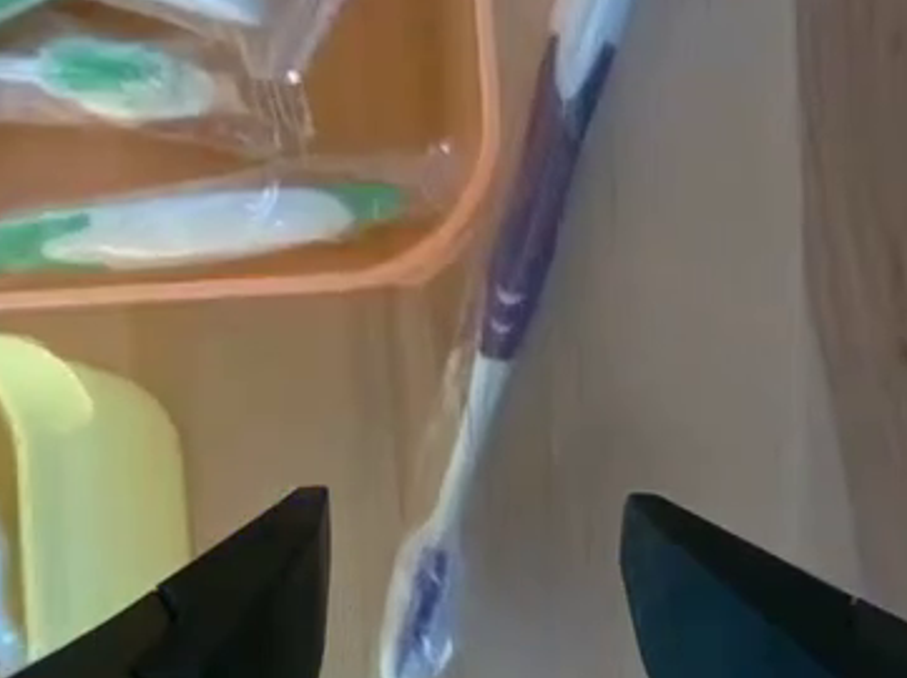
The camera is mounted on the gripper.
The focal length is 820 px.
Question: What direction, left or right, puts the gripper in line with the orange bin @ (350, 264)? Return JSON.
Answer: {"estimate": "left"}

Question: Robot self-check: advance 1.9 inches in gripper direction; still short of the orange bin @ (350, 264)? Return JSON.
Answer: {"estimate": true}

